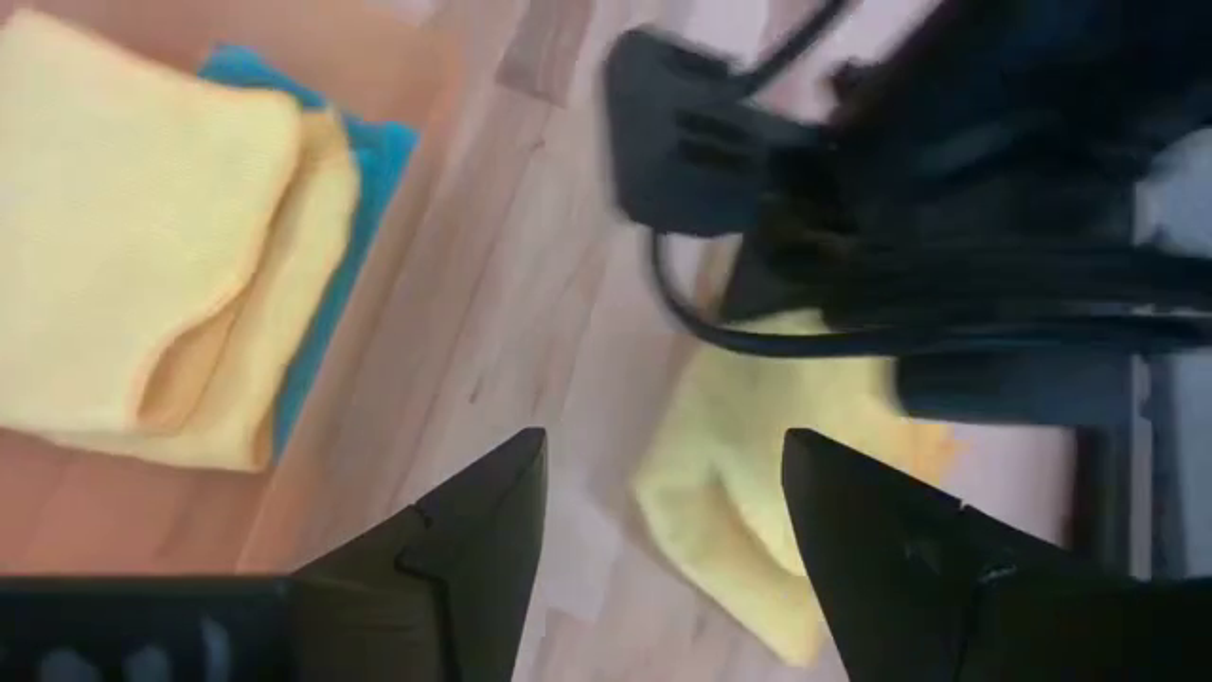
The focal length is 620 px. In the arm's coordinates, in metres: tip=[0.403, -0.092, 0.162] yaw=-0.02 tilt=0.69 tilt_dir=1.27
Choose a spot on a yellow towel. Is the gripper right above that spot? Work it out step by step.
Yellow towel: at (148, 154)
Going straight down, the gripper lands at: (546, 498)
Gap right in the picture: about -0.165 m
Gap up in the picture: about 0.126 m
Picture right, in the arm's axes = (cos(yaw), sin(yaw)) = (cos(-0.02), sin(-0.02)) = (1.000, -0.020)
Picture up, in the arm's axes = (-sin(yaw), cos(yaw)) = (0.020, 1.000)
Move = gap right * picture right + gap up * picture up = -0.165 * (1.000, -0.020) + 0.126 * (0.020, 1.000) = (-0.162, 0.129) m
New position = tip + move = (0.403, -0.092) + (-0.162, 0.129) = (0.241, 0.037) m
Length of the move = sqrt((-0.162)^2 + 0.129^2) = 0.207 m
Lined up (within 0.02 m)? 0.207 >= 0.02, so no
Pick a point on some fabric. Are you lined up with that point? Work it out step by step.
Fabric: at (381, 141)
Going straight down, the gripper lands at: (546, 498)
Gap right in the picture: about -0.079 m
Gap up in the picture: about 0.141 m
Picture right, in the arm's axes = (cos(yaw), sin(yaw)) = (cos(-0.02), sin(-0.02)) = (1.000, -0.020)
Picture up, in the arm's axes = (-sin(yaw), cos(yaw)) = (0.020, 1.000)
Move = gap right * picture right + gap up * picture up = -0.079 * (1.000, -0.020) + 0.141 * (0.020, 1.000) = (-0.076, 0.143) m
New position = tip + move = (0.403, -0.092) + (-0.076, 0.143) = (0.327, 0.051) m
Length of the move = sqrt((-0.076)^2 + 0.143^2) = 0.162 m
Lined up (within 0.02 m)? 0.162 >= 0.02, so no
